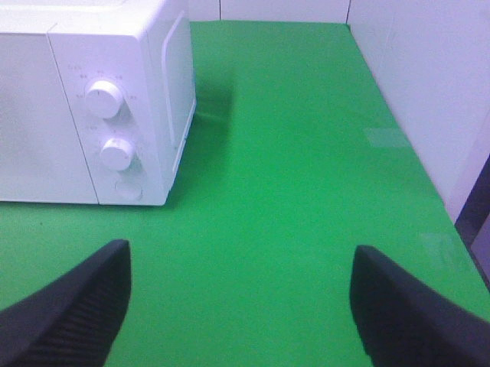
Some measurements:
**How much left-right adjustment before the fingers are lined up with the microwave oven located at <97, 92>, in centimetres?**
left: 14.8 centimetres

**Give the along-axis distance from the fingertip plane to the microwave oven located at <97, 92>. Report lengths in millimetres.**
307 millimetres

